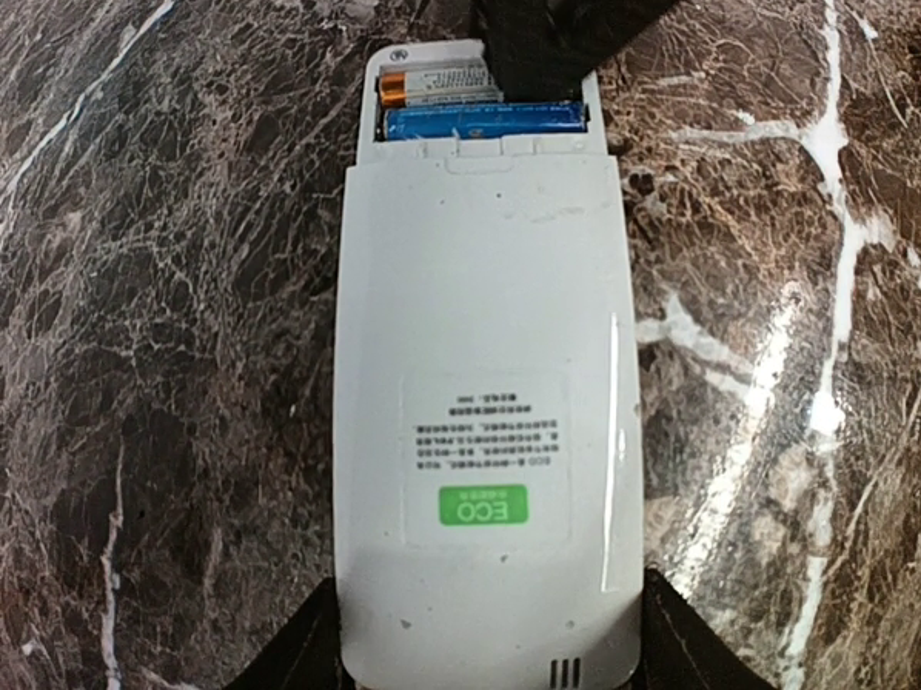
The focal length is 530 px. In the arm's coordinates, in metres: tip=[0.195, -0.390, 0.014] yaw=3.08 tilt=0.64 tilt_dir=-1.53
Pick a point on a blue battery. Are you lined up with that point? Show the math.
Blue battery: pixel (467, 120)
Spot straight below the gripper: (492, 602)
Offset right in the picture ~ -0.003 m
Offset up in the picture ~ 0.096 m
Picture right, in the arm's axes = (cos(yaw), sin(yaw)) = (cos(3.08), sin(3.08)) = (-0.998, 0.062)
Picture up, in the arm's axes = (-sin(yaw), cos(yaw)) = (-0.062, -0.998)
Move = offset right * picture right + offset up * picture up = -0.003 * (-0.998, 0.062) + 0.096 * (-0.062, -0.998) = (-0.003, -0.096) m
Goal = tip + move = (0.195, -0.390) + (-0.003, -0.096) = (0.192, -0.486) m
Length of the move = sqrt((-0.003)**2 + (-0.096)**2) = 0.096 m
Lined up (within 0.02 m)? 0.096 >= 0.02, so no
